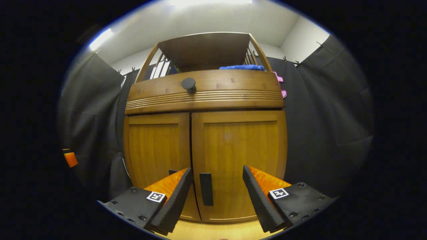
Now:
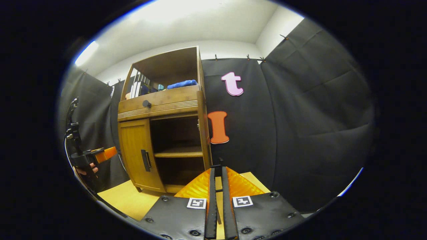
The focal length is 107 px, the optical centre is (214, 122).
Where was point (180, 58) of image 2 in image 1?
[224, 43]
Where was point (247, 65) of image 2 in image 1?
[286, 66]
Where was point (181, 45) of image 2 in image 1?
hidden
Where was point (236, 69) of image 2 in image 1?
[277, 69]
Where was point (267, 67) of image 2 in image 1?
[304, 71]
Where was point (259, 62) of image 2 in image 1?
[295, 65]
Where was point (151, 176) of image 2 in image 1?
hidden
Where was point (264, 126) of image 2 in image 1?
[306, 134]
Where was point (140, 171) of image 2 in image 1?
hidden
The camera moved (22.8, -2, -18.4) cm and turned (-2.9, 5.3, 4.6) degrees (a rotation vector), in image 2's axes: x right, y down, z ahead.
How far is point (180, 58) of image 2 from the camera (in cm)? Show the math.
Same point in image 1: (224, 43)
Lens distortion: too large to triangulate
Depth ≈ 64.7 cm
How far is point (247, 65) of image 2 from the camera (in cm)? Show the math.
Same point in image 1: (286, 66)
Lens distortion: too large to triangulate
Depth ≈ 93.5 cm
